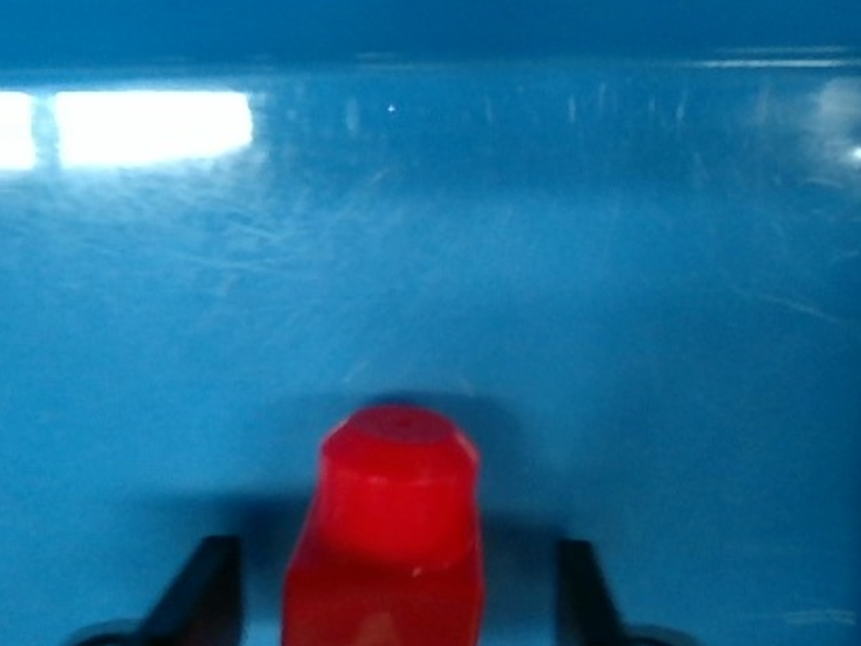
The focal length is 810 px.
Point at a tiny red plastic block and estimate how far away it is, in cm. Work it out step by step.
Location: (380, 630)
Opposite edges: (285, 583), (482, 603)
Span in the image = √((482 − 285)² + (603 − 583)²) = 198 px
Physical span ≈ 3.1 cm
Distance = focal length × physical span / span in the image = 810 × 3.1 / 198 = 12.7 cm
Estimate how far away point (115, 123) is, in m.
0.136
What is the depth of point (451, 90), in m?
0.134
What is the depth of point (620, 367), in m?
0.146
